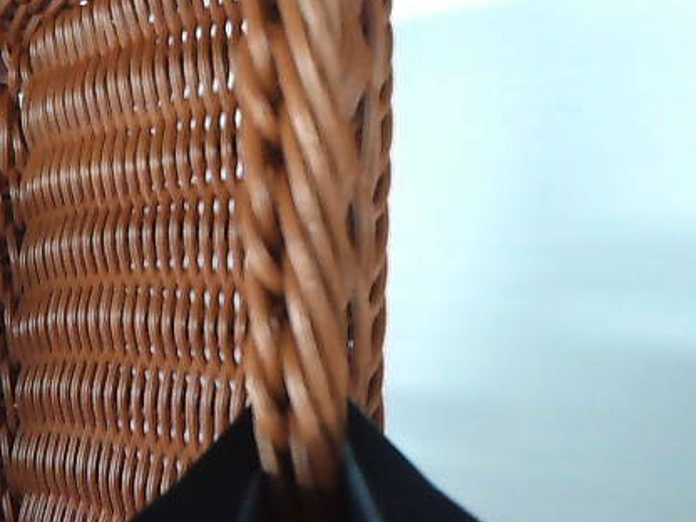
Operator: How far does the camera sit from the brown wicker basket at pixel [87, 241]?
A) 0.487 m B) 0.105 m C) 0.226 m D) 1.052 m
Robot: C)
Operator: How far from the camera would you say point [464, 236] is?
A) 0.540 m B) 0.315 m
Robot: B)
Operator: Which one is more distant from the lens: point [258, 92] or point [134, 42]?
A) point [134, 42] B) point [258, 92]
Robot: A)
Operator: Estimate the distance between the camera and point [32, 143].
A) 0.122 m B) 0.246 m
Robot: B)
Operator: From this vantage point, how far off is point [76, 487]?
A) 0.390 m B) 0.220 m
Robot: B)
Operator: Checking: how far is point [59, 168] from my camera right now?
A) 0.236 m B) 0.495 m C) 0.113 m D) 1.039 m
Robot: A)
Operator: What's the length of the vector from point [226, 235] to the brown wicker basket at pixel [87, 241]?
A) 0.027 m B) 0.117 m C) 0.013 m D) 0.056 m
Robot: D)
